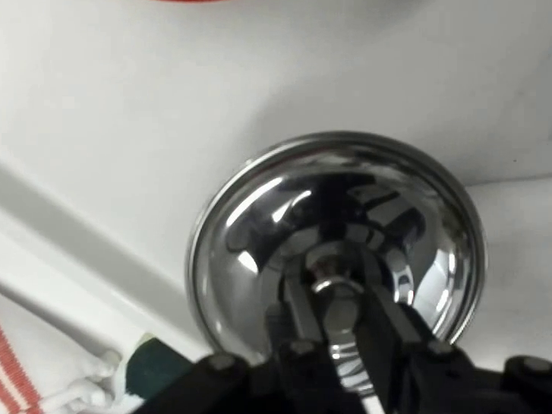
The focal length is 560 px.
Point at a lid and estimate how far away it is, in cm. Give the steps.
Pixel: (342, 187)
Edges: (201, 216), (478, 294)
Apparent size = √((478 − 201)² + (294 − 216)²) = 288 px
True size ≈ 9.4 cm
Depth = focal length × true size ÷ apparent size = 560 × 9.4 ÷ 288 = 18.3 cm
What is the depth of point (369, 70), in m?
0.216
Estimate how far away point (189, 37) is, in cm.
22.8
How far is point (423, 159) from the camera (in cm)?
17.1
